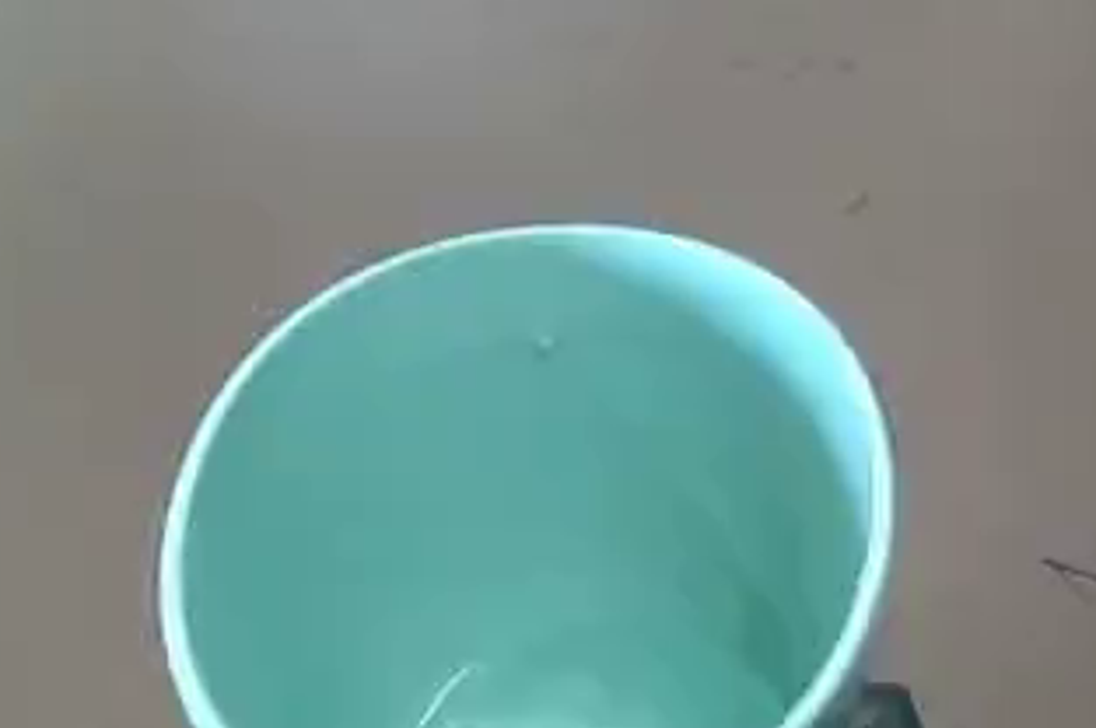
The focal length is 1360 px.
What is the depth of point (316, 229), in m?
0.318
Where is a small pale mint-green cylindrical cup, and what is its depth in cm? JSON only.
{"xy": [530, 537], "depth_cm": 16.2}
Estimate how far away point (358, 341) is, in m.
0.140
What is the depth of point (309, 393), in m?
0.138
